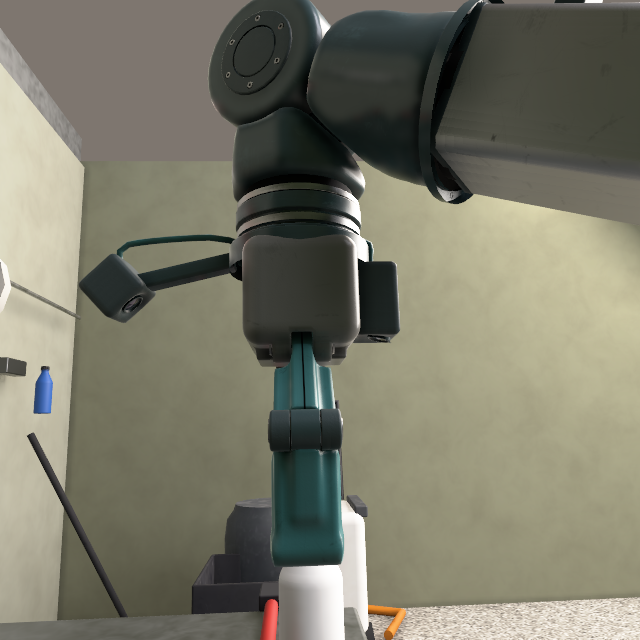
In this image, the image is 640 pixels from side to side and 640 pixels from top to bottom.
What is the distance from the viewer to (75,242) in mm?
3868

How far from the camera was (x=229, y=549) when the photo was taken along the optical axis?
7.989ft

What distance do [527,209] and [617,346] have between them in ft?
4.007

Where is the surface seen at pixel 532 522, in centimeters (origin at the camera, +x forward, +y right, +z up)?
(373.3, 146.6, -139.7)

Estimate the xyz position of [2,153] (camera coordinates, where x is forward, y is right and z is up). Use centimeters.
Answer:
(289.8, -170.1, 89.2)

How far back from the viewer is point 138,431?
3.716 m

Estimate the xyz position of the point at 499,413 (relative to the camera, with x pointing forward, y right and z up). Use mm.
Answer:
(3865, 1283, -668)

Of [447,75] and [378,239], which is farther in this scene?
[378,239]

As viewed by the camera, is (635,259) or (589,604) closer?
(589,604)

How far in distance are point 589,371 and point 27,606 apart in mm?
3950

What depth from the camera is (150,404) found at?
375.5cm

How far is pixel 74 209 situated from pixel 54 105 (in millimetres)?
710

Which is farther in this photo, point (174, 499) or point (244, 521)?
point (174, 499)

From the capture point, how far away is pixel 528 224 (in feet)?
13.630

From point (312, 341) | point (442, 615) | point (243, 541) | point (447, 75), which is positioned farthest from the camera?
point (442, 615)

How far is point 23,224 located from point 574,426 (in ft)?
12.606

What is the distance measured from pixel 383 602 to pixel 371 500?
651mm

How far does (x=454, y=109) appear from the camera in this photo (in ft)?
0.684

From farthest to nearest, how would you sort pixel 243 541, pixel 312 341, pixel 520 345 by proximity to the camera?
pixel 520 345
pixel 243 541
pixel 312 341

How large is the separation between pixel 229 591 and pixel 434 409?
2.261m

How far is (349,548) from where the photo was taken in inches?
109.65

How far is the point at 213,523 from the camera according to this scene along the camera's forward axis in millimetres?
3627

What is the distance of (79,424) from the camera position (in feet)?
12.158
